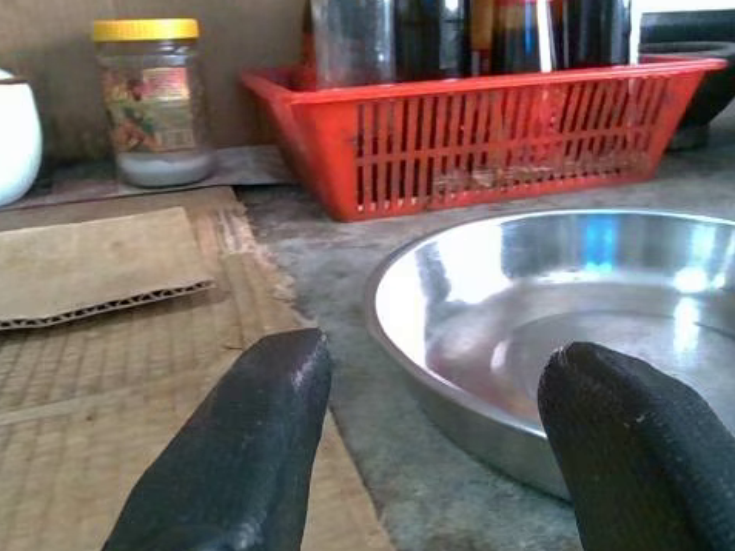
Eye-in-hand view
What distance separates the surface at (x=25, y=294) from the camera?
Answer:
Approximately 29.5 centimeters
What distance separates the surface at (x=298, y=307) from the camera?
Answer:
Approximately 29.4 centimeters
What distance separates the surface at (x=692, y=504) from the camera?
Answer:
Approximately 6.0 centimeters
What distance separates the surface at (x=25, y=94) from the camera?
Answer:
Approximately 46.3 centimeters
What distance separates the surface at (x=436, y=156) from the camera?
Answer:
Approximately 40.6 centimeters
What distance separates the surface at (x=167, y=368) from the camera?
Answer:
Approximately 23.2 centimeters
